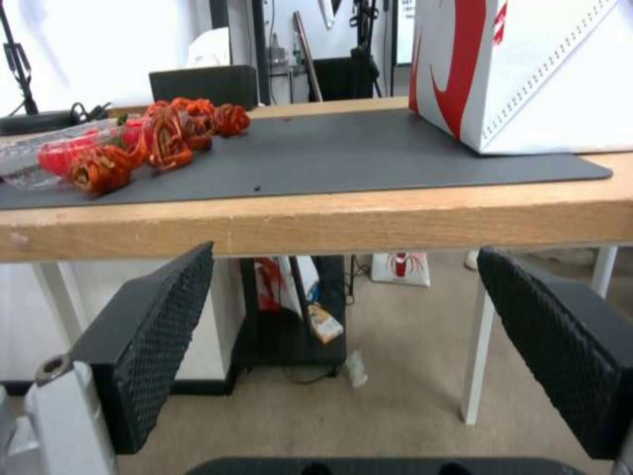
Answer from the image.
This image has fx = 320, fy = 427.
the bag at <547, 72> z-depth: 24 cm.
point <120, 398> distance from lens: 7 cm.
camera range to point <577, 77>: 24 cm.
